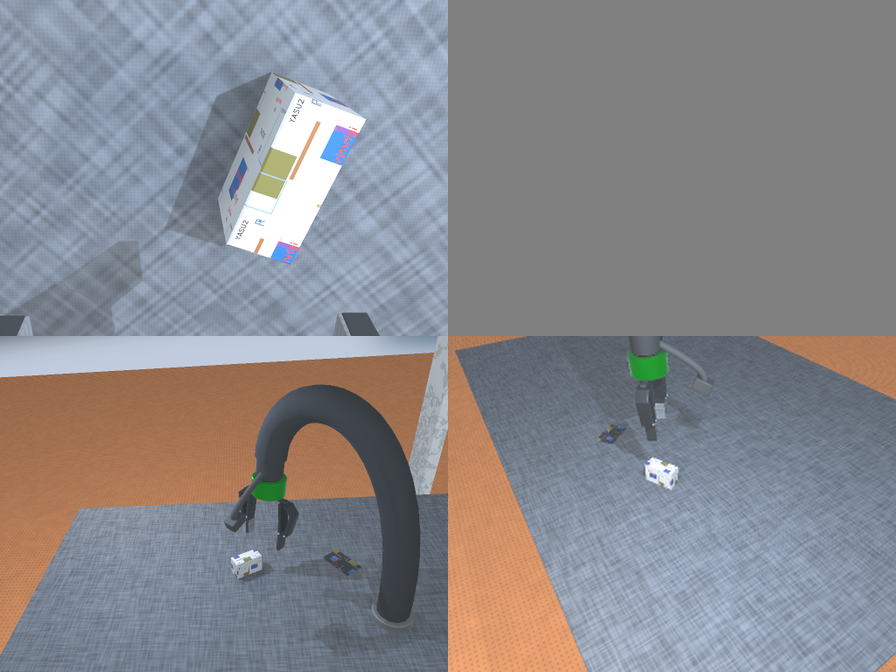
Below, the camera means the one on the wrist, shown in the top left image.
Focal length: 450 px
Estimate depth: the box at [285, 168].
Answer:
188 mm
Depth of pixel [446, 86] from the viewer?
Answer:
234 mm
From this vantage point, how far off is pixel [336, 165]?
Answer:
190 mm
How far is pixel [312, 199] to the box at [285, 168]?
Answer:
19 mm
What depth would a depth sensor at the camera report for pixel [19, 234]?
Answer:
243 mm
